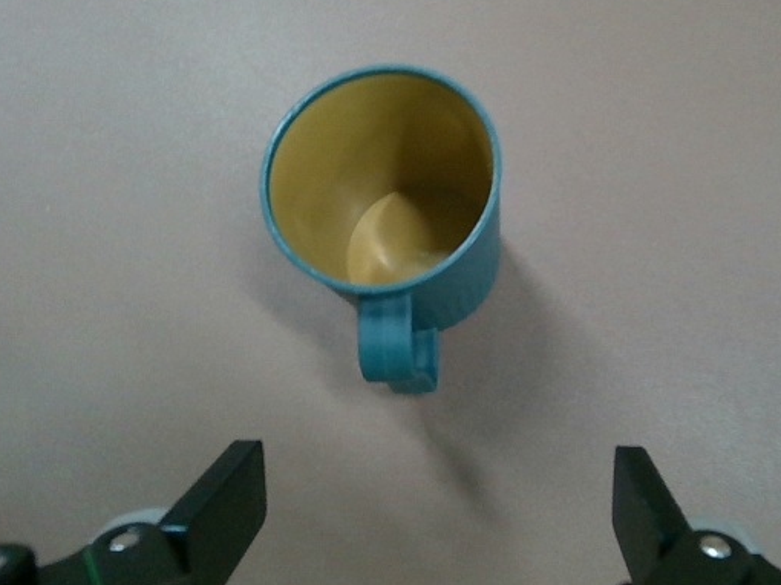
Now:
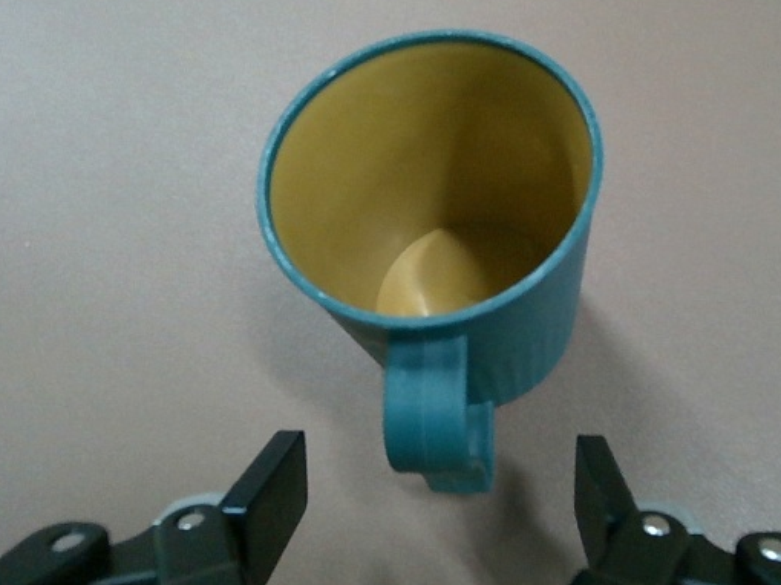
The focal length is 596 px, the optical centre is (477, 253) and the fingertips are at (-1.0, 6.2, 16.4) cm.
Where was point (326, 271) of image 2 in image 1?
[313, 248]
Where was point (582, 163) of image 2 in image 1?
[490, 156]
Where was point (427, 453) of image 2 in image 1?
[387, 374]
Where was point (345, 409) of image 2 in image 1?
[327, 335]
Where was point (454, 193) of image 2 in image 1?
[403, 167]
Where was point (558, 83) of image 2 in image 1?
[469, 108]
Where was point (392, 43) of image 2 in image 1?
[351, 75]
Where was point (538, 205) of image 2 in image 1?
[465, 171]
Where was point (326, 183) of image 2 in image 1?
[306, 176]
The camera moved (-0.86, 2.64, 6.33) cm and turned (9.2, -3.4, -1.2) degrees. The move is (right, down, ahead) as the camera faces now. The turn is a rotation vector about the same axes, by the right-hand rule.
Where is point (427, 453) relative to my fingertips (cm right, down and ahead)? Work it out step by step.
Match in image 1: (387, 374)
Lens distortion: small, but there's too little parallax to triangulate reliably
Depth by eye ≈ 12.5 cm
Right of the camera = (x - centre x) × depth / focal length = (427 - 477) × 12.5 / 596 = -1.0 cm
Down from the camera = (y - centre y) × depth / focal length = (453 - 253) × 12.5 / 596 = 4.2 cm
Offset = (right, down, depth) - fingertips = (-1.0, 4.2, 12.5) - (-1.0, 6.2, 16.4) = (0.0, -2.0, -3.9) cm
Between the fingers? no
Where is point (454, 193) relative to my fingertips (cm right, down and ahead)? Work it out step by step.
Match in image 1: (403, 167)
Lens distortion: small
With the camera's turn undone = (403, 167) rotated by (-9.2, 3.4, 1.2) degrees = (440, 262)
Parallax in y = 262 - 193 = 69 px
Pixels from centre = 262 - 253 = 9 px
Depth = (focal length × move down - pixels from centre × move ahead) / parallax = (596 × 2.64 - 9 × 6.33) / 69 = (1573.44 - 56.97) / 69 = 1516.47 / 69 = 22.0 cm
Right of the camera = (x - centre x) × depth / focal length = (454 - 477) × 22.0 / 596 = -0.8 cm
Down from the camera = (y - centre y) × depth / focal length = (193 - 253) × 22.0 / 596 = -2.2 cm
Offset = (right, down, depth) - fingertips = (-0.8, -2.2, 22.0) - (-1.0, 6.2, 16.4) = (0.2, -8.4, 5.6) cm
Between the fingers? no
